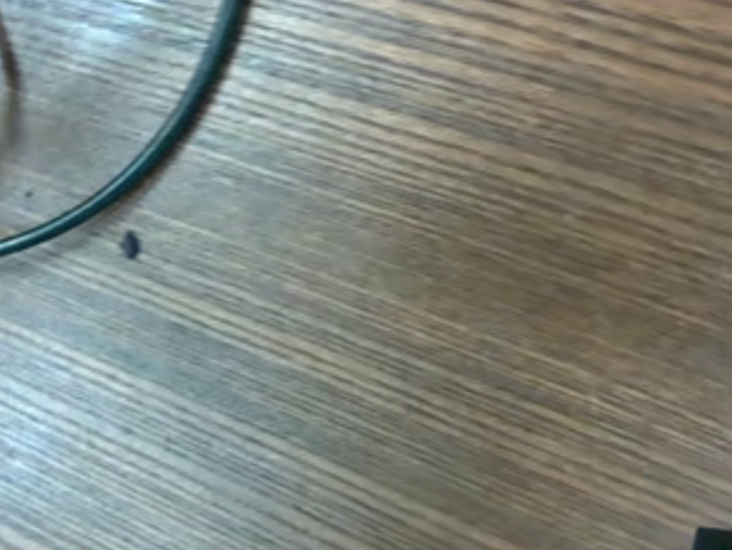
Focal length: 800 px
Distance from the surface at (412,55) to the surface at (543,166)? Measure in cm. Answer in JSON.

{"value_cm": 2.9}

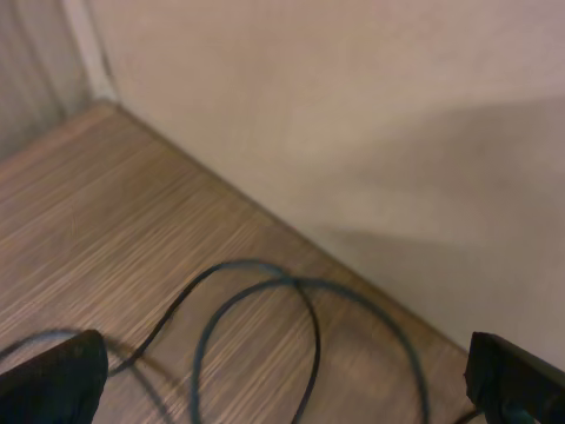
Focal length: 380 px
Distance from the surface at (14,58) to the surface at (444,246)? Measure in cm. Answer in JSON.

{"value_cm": 33.3}

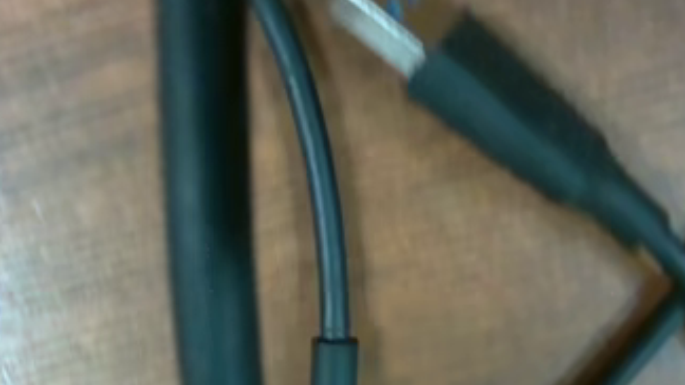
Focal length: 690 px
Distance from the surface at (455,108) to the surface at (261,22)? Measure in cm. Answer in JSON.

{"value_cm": 2.8}

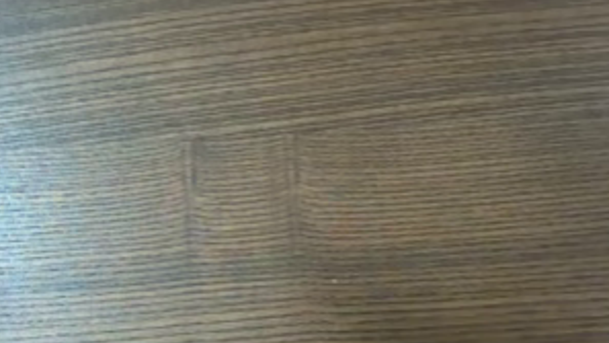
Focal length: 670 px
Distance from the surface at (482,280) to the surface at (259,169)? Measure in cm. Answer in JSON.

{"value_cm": 8.6}

